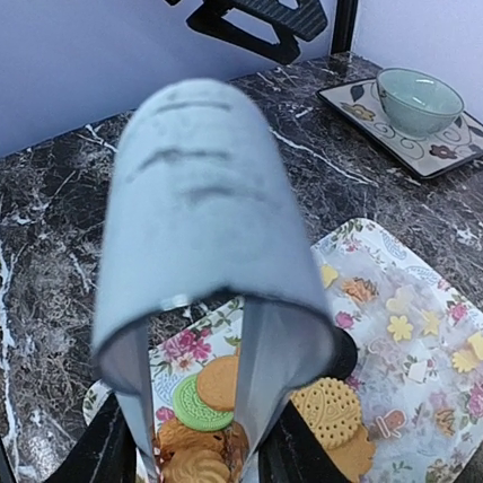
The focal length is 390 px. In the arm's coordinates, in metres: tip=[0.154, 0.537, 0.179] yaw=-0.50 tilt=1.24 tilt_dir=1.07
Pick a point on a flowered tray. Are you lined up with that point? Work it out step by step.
Flowered tray: at (438, 370)
Going straight down, the gripper lands at: (197, 409)
Error right in the image ~ 0.185 m
Error up in the image ~ 0.057 m
Image right, in the arm's axes = (cos(yaw), sin(yaw)) = (cos(-0.50), sin(-0.50)) = (0.878, -0.479)
Image up, in the arm's axes = (-sin(yaw), cos(yaw)) = (0.479, 0.878)
Move = error right * image right + error up * image up = 0.185 * (0.878, -0.479) + 0.057 * (0.479, 0.878) = (0.190, -0.039) m
New position = tip + move = (0.154, 0.537) + (0.190, -0.039) = (0.344, 0.498) m
Distance to move = sqrt(0.190**2 + (-0.039)**2) = 0.194 m
Lined up (within 0.02 m)? 0.194 >= 0.02, so no
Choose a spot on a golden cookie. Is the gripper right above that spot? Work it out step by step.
Golden cookie: at (353, 455)
Going straight down, the gripper lands at: (197, 409)
Error right in the image ~ 0.097 m
Error up in the image ~ 0.003 m
Image right, in the arm's axes = (cos(yaw), sin(yaw)) = (cos(-0.50), sin(-0.50)) = (0.878, -0.479)
Image up, in the arm's axes = (-sin(yaw), cos(yaw)) = (0.479, 0.878)
Move = error right * image right + error up * image up = 0.097 * (0.878, -0.479) + 0.003 * (0.479, 0.878) = (0.087, -0.044) m
New position = tip + move = (0.154, 0.537) + (0.087, -0.044) = (0.241, 0.493) m
Distance to move = sqrt(0.087**2 + (-0.044)**2) = 0.097 m
Lined up (within 0.02 m)? 0.097 >= 0.02, so no
